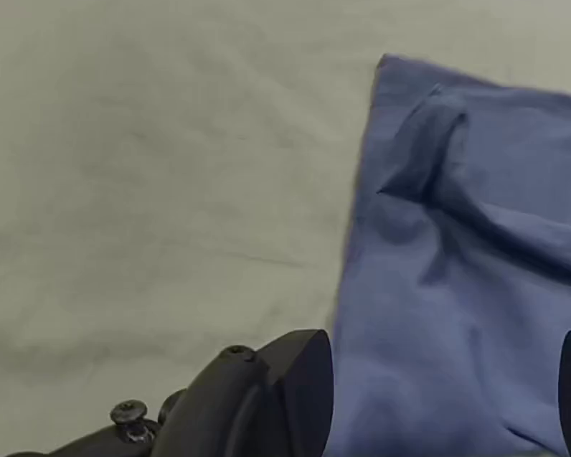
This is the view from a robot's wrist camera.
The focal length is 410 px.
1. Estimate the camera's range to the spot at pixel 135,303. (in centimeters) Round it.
around 19 centimeters
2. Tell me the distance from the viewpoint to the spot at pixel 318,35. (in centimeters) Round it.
around 36 centimeters
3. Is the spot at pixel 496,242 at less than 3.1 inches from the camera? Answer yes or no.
no
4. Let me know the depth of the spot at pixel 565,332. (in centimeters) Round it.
around 16 centimeters
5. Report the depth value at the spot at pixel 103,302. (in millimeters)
around 191 millimeters
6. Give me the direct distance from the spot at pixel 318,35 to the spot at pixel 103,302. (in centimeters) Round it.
around 29 centimeters
